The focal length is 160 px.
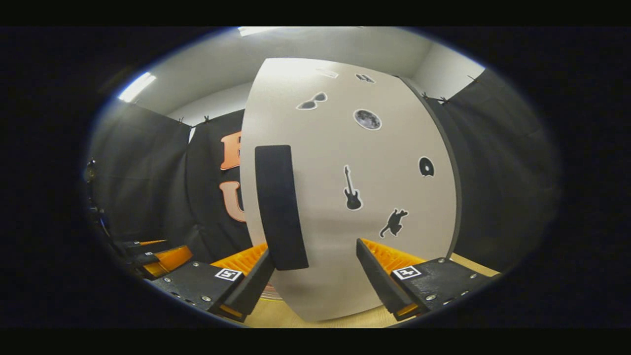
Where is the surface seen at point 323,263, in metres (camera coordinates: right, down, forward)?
(0.008, 0.107, 0.158)

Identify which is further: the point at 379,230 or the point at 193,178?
the point at 193,178

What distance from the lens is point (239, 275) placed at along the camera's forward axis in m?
0.07

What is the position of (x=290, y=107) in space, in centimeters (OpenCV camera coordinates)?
(-3.6, -11.5, 19.2)

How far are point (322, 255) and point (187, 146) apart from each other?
1039 millimetres

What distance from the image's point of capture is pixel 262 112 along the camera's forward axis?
0.18 m

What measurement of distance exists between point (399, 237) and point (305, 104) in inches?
9.84

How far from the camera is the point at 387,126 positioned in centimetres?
21.8

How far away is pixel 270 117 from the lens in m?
0.18

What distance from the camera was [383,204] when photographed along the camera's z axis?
0.615ft

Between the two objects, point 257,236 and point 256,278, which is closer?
point 256,278

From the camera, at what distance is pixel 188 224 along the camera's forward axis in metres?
0.63

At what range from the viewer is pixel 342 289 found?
0.503 feet

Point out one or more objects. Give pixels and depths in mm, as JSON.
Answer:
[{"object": "door", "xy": [345, 197], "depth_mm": 180}, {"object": "black upright handle", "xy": [279, 206], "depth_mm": 131}]

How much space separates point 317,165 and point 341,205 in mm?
59

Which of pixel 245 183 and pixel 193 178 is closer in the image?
pixel 245 183

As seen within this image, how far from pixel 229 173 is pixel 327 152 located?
68.3 cm

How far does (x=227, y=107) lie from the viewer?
3.942 feet
